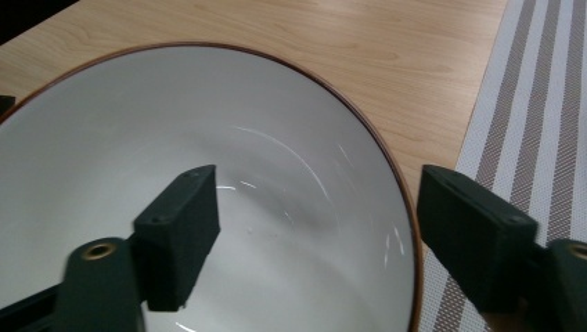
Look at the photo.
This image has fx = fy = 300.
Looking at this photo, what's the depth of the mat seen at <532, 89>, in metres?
0.252 metres
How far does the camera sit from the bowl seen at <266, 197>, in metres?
0.187 metres
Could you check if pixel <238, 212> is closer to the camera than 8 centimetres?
Nope
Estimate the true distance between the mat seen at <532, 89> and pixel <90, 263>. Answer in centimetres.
32.1 centimetres
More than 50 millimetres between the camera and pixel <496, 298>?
Yep
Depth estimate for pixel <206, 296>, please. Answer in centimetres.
17.4 centimetres
